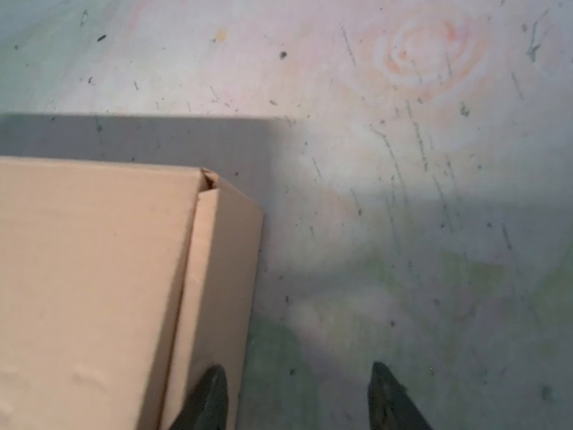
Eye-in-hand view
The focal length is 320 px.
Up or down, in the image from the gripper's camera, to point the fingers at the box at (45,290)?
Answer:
up
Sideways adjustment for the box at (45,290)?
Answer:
left by 2.9in
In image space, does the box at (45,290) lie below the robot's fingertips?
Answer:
no
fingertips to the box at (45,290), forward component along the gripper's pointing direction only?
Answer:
0.5in
